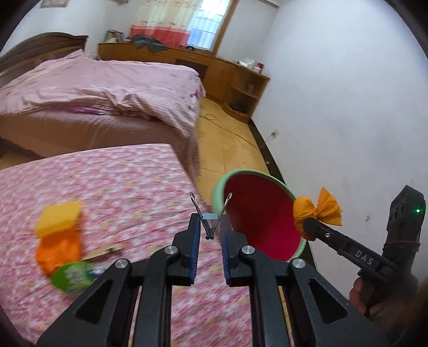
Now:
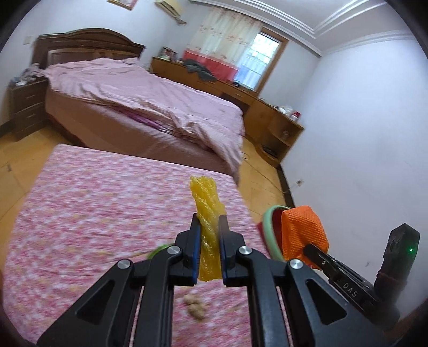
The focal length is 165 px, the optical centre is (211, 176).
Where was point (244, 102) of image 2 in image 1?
[201, 64]
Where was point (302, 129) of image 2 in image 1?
[268, 78]
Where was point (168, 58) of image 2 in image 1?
[114, 40]
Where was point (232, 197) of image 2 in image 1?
[166, 173]
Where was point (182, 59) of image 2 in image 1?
[128, 37]
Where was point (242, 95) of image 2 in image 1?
[197, 57]
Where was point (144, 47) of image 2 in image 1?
[87, 37]
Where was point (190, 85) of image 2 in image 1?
[140, 60]
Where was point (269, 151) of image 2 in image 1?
[237, 108]
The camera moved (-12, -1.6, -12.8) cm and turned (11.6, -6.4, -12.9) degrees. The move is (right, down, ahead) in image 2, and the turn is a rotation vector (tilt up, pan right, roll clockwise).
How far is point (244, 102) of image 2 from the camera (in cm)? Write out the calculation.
Match in image 1: (201, 64)
Lens distortion: too large to triangulate
Estimated depth ≈ 284.1 cm
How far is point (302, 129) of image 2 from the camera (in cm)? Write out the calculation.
Match in image 1: (268, 78)
Lens distortion: too large to triangulate
Estimated depth ≈ 213.1 cm
